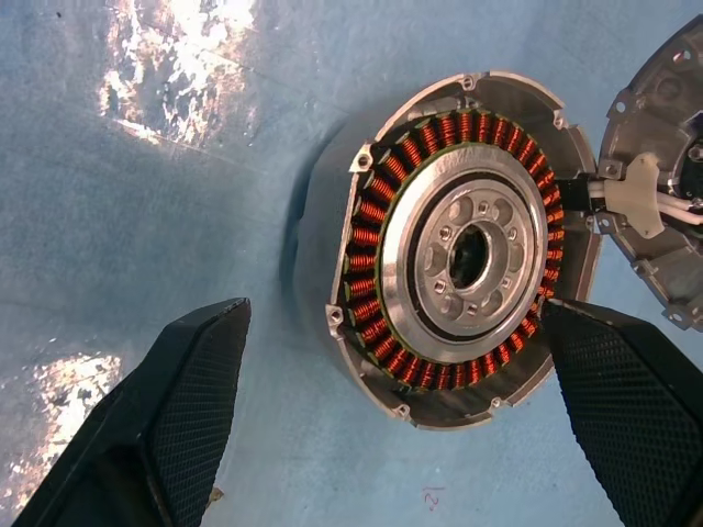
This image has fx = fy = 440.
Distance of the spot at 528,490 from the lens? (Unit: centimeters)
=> 19.8
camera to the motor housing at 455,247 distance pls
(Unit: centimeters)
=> 12.1
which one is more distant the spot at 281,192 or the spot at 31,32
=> spot at 281,192
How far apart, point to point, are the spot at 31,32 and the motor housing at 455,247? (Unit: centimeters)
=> 11.0
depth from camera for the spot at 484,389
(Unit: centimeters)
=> 13.7
